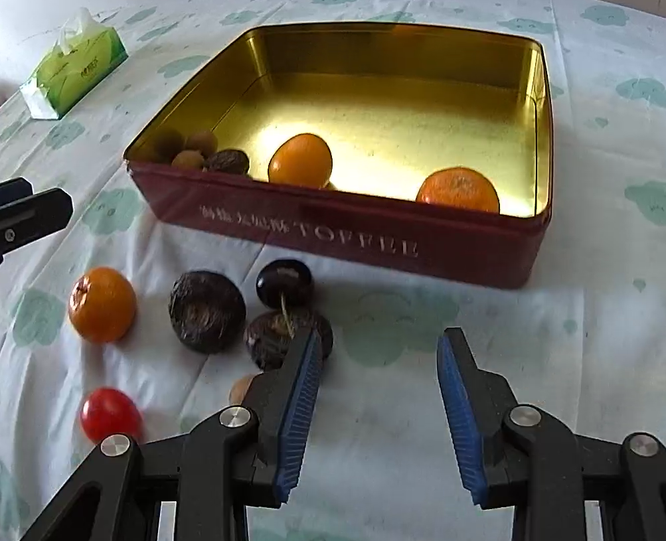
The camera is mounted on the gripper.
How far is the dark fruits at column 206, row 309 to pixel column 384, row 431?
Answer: 9.4 cm.
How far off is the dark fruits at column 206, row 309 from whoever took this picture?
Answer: 18.2 cm.
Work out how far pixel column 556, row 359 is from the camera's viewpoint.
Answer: 15.9 cm.
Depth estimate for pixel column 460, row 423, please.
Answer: 8.5 cm.
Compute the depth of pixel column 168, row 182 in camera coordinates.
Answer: 20.9 cm.
